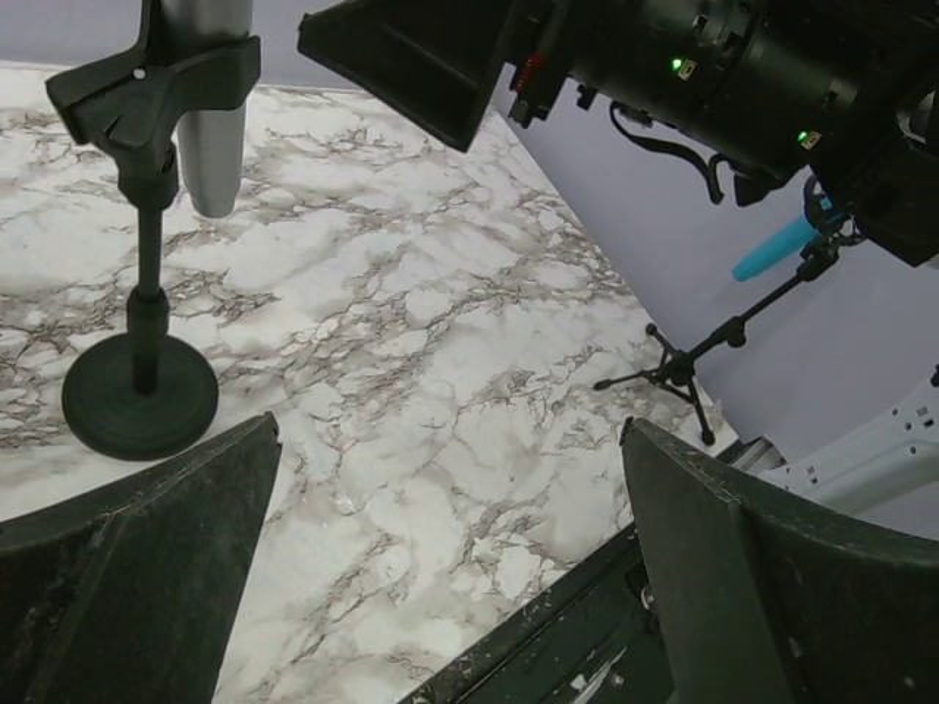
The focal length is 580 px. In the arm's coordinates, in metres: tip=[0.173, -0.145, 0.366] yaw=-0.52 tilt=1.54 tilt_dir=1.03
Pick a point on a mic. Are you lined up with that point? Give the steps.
Mic: at (200, 25)
Spot straight below the gripper: (226, 662)
Error right in the picture ≈ -0.111 m
Error up in the picture ≈ 0.196 m
Picture right, in the arm's axes = (cos(yaw), sin(yaw)) = (cos(-0.52), sin(-0.52)) = (0.868, -0.497)
Picture up, in the arm's axes = (-sin(yaw), cos(yaw)) = (0.497, 0.868)
Move = error right × picture right + error up × picture up = -0.111 × (0.868, -0.497) + 0.196 × (0.497, 0.868) = (0.001, 0.225) m
New position = tip + move = (0.173, -0.145) + (0.001, 0.225) = (0.174, 0.080) m
Length of the move = √(0.001² + 0.225²) = 0.225 m
Lined up (within 0.02 m)? 0.225 ≥ 0.02, so no
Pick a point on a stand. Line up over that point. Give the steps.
Stand: at (141, 392)
Spot straight below the gripper: (226, 662)
Error right in the picture ≈ -0.112 m
Error up in the picture ≈ 0.180 m
Picture right, in the arm's axes = (cos(yaw), sin(yaw)) = (cos(-0.52), sin(-0.52)) = (0.868, -0.497)
Picture up, in the arm's axes = (-sin(yaw), cos(yaw)) = (0.497, 0.868)
Move = error right × picture right + error up × picture up = -0.112 × (0.868, -0.497) + 0.180 × (0.497, 0.868) = (-0.008, 0.212) m
New position = tip + move = (0.173, -0.145) + (-0.008, 0.212) = (0.165, 0.067) m
Length of the move = √((-0.008)² + 0.212²) = 0.212 m
Lined up before the move (within 0.02 m)? 0.212 ≥ 0.02, so no
